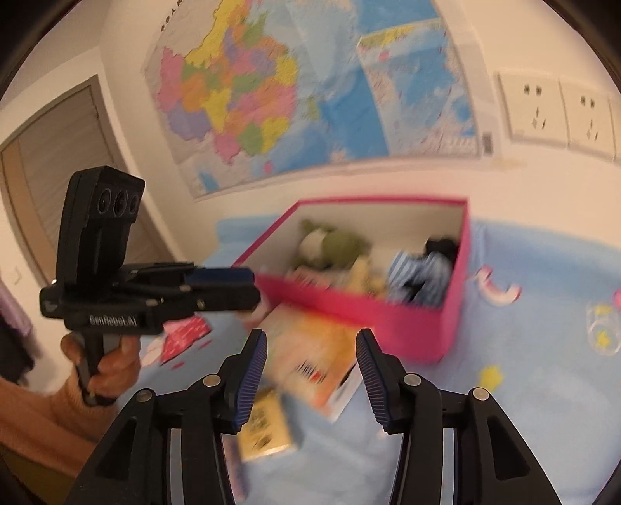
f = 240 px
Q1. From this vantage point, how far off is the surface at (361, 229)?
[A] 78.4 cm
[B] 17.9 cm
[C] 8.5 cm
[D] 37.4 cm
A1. D

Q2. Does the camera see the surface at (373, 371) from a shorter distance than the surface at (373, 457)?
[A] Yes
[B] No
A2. A

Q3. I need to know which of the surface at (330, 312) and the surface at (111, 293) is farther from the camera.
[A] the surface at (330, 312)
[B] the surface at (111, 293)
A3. A

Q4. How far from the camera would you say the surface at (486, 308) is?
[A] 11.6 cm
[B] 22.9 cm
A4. B

